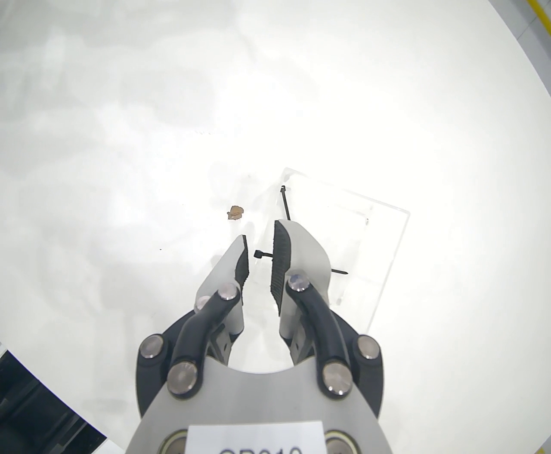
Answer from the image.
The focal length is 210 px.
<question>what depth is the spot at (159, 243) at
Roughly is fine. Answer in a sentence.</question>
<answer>It's about 7 inches away.</answer>
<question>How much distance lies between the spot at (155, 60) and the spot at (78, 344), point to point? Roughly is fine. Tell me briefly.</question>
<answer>Close to 10 inches.</answer>
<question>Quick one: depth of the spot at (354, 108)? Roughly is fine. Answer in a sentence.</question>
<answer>I'd estimate 7 inches.</answer>
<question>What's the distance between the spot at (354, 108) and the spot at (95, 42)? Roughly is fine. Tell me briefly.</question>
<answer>Straight line: 9 inches.</answer>
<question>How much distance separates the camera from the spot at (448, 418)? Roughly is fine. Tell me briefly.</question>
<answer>Somewhere near 8 inches.</answer>
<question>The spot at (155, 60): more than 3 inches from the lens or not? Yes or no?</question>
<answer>Yes</answer>
